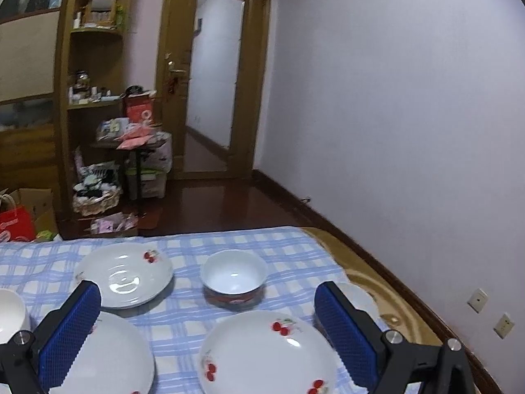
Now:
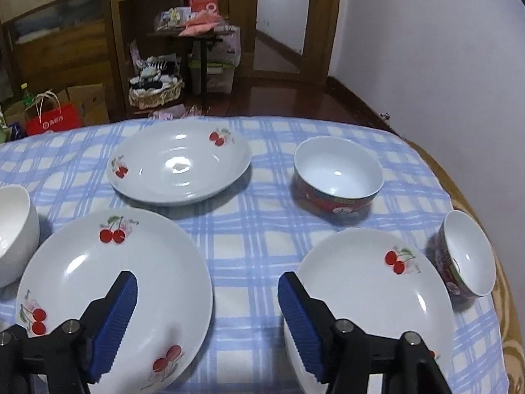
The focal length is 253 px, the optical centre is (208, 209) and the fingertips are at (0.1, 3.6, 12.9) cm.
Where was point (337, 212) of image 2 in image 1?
[234, 303]
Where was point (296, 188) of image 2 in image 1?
[205, 290]
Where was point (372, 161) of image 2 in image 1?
[259, 263]
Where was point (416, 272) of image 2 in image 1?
[298, 332]
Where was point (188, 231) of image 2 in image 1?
[135, 324]
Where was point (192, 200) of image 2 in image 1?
[134, 304]
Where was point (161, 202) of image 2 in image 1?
[114, 307]
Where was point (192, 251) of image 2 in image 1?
[138, 336]
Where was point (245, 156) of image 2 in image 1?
[169, 270]
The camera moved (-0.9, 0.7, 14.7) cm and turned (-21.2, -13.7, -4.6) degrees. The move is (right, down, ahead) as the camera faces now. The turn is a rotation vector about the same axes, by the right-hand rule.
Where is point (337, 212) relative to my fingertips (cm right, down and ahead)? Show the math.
In image 1: (234, 303)
Lens distortion: too large to triangulate
Depth by eye ≈ 24.7 cm
Right of the camera ≈ 13.9 cm
Down from the camera ≈ 0.3 cm
Offset = (right, down, depth) - fingertips = (13.9, 0.3, 24.7) - (0.1, 3.6, 12.9) = (13.8, -3.3, 11.8) cm
Would the fingertips close on that exact spot? no
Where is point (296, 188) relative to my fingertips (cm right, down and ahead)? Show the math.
In image 1: (205, 290)
Lens distortion: too large to triangulate
Depth by eye ≈ 30.5 cm
Right of the camera ≈ 11.1 cm
Down from the camera ≈ -2.6 cm
Offset = (right, down, depth) - fingertips = (11.1, -2.6, 30.5) - (0.1, 3.6, 12.9) = (11.0, -6.2, 17.6) cm
Would the fingertips close on that exact spot? no
